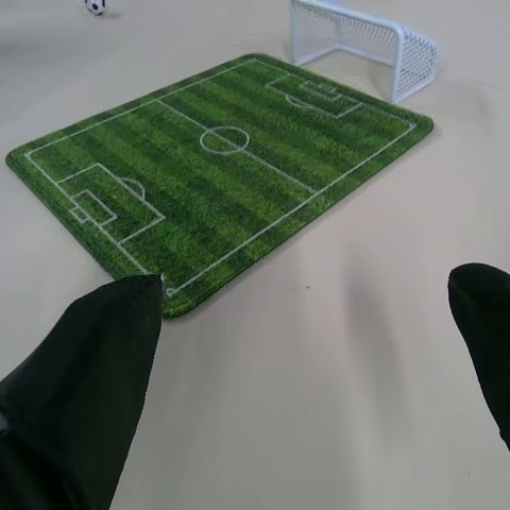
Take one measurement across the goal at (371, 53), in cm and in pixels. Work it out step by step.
Real size ≈ 13.1 cm
Edges: (290, 21), (433, 78)
Size in pixels = √((433 − 290)² + (78 − 21)²) = 154 px
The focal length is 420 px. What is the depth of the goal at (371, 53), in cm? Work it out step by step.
Depth = focal length × real size / size in pixels = 420 × 13.1 / 154 = 35.7 cm
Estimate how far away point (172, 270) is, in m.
0.212
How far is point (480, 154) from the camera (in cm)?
27.5
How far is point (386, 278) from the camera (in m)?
0.204
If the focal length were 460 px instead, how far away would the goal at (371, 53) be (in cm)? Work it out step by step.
Depth = focal length × real size / size in pixels = 460 × 13.1 / 154 = 39.1 cm
